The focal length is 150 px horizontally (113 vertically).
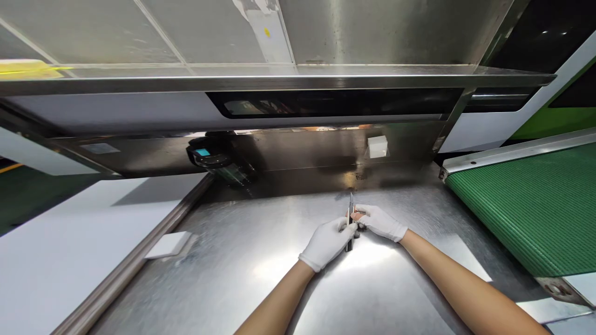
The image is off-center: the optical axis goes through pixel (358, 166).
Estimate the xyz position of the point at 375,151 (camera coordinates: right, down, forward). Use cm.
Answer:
(5.8, -6.9, 51.7)

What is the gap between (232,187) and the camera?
545 millimetres

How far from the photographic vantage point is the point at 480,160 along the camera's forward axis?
17.92 inches

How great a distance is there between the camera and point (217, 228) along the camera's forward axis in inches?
16.12

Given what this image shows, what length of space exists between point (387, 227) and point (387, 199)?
154 mm

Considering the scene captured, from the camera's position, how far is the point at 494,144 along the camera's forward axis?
67.0 centimetres

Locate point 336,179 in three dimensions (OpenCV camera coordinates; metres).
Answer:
(-0.126, 0.097, 0.877)

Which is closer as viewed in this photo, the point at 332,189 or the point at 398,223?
the point at 398,223

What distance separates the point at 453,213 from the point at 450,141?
1.157ft

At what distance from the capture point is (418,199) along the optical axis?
48.2 cm

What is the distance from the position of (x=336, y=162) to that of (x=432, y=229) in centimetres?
64.7

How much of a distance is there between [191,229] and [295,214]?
0.883 ft

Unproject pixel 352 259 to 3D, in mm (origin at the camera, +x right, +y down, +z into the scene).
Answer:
(-13, 273, 337)

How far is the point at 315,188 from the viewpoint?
82.9cm

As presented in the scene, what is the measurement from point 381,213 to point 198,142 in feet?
1.694

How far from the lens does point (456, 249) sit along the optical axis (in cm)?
35.4

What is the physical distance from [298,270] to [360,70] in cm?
56.2

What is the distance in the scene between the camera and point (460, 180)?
443mm

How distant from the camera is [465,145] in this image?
624 mm
